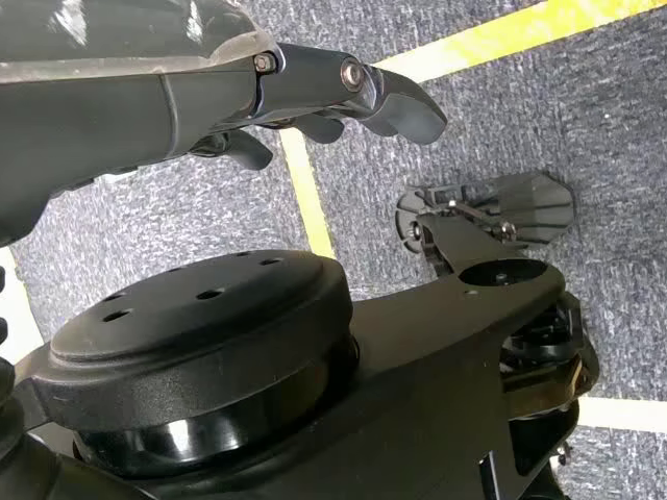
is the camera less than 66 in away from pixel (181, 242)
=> yes
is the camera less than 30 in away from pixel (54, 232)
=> no
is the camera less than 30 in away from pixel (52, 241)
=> no
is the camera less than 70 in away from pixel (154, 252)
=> yes
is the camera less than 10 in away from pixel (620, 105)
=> no
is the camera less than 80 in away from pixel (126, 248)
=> yes
